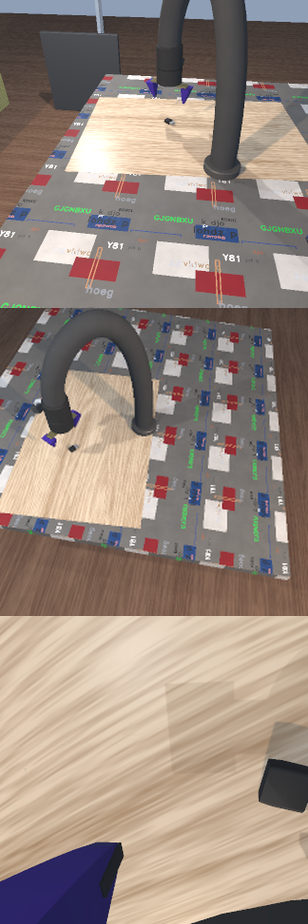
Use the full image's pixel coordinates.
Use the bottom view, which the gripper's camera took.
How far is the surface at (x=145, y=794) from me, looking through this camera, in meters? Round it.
0.18 meters from the camera.

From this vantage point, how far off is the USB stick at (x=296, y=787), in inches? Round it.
Its depth is about 6 inches.

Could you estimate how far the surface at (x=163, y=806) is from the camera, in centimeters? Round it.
18 centimeters from the camera.

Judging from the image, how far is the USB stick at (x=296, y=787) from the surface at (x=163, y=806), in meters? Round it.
Roughly 0.06 meters in a straight line.

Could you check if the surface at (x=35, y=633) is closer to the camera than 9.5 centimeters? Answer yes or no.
No.

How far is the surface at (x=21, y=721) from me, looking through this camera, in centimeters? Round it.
Looks like 18 centimeters.

